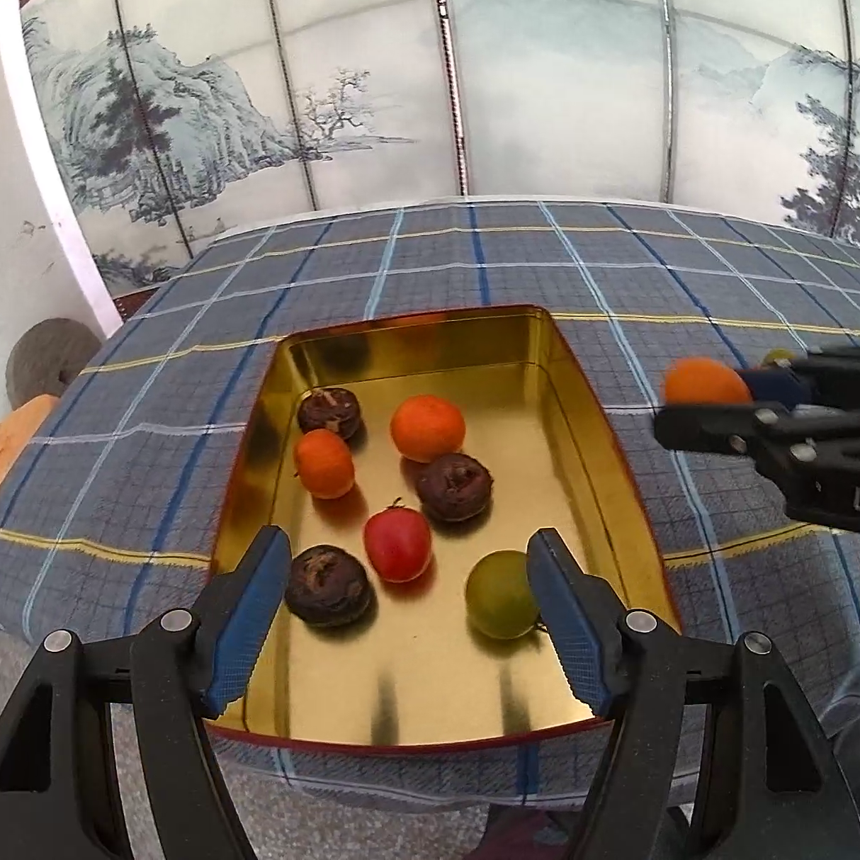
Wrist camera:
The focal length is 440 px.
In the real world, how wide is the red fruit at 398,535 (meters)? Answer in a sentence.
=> The real width of the red fruit at 398,535 is roughly 0.030 metres.
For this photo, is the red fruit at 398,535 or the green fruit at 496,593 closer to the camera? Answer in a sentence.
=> Of the red fruit at 398,535 and the green fruit at 496,593, the camera is closer to the green fruit.
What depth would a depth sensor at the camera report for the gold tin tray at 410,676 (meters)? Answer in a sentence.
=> The distance between the camera and the gold tin tray at 410,676 comes out to 0.162 metres.
